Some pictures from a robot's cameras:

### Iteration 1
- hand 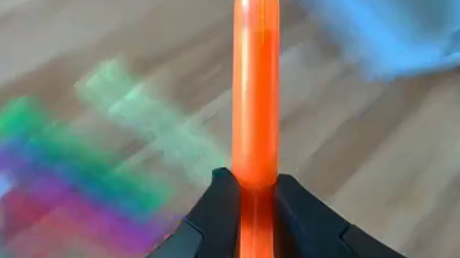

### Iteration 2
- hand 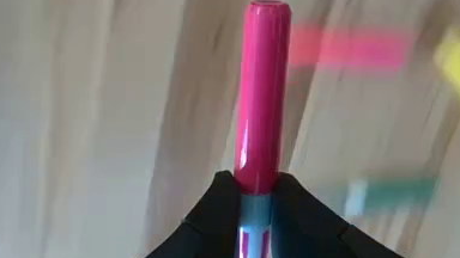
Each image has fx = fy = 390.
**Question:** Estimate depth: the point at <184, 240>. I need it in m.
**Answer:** approximately 0.066 m

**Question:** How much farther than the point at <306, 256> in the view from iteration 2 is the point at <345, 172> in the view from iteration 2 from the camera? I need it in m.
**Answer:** approximately 0.188 m

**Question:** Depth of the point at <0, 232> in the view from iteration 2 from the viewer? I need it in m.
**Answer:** approximately 0.268 m

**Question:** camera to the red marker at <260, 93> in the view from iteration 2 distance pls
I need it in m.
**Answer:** approximately 0.088 m

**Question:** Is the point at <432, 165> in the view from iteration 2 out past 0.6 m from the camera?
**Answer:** no

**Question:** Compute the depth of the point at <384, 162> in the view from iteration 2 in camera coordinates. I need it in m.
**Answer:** approximately 0.255 m

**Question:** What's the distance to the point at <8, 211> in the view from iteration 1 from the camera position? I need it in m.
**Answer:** approximately 0.239 m

